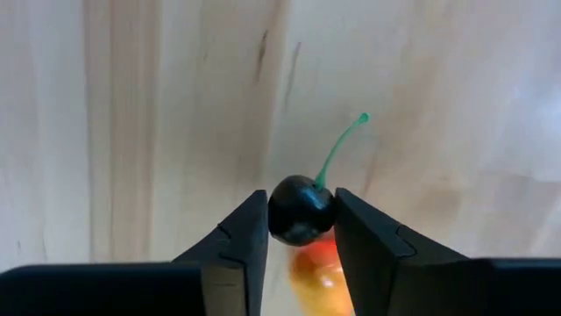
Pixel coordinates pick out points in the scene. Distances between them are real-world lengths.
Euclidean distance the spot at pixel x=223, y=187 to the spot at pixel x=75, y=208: 2.5 in.
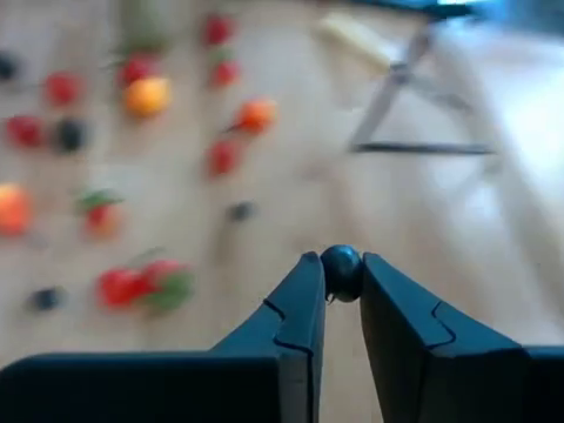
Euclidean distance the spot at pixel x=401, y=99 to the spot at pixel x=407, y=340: 16.7 in.
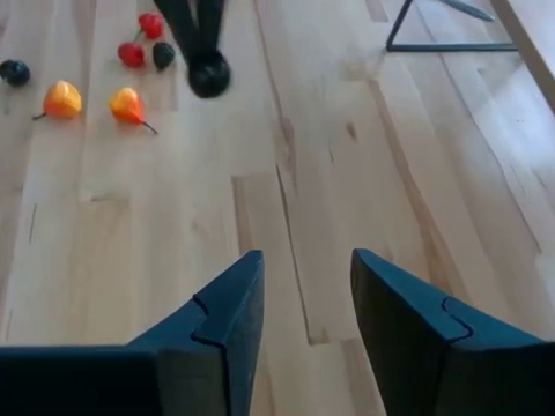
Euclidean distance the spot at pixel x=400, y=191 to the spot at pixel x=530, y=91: 9.1 in.
